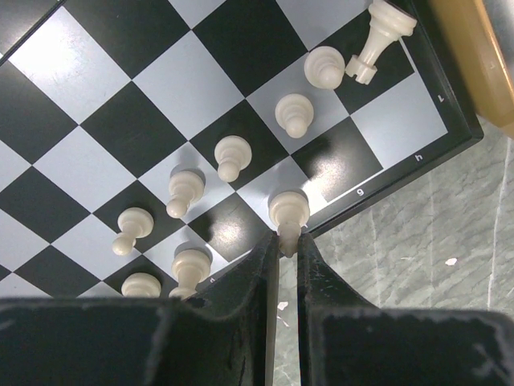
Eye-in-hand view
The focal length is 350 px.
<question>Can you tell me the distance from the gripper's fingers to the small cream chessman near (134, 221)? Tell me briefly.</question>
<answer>0.075 m away.</answer>
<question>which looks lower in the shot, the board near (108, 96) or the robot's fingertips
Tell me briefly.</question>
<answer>In the shot, the robot's fingertips appear lower than the board near (108, 96).</answer>
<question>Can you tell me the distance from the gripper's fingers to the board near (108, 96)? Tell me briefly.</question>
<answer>0.093 m away.</answer>
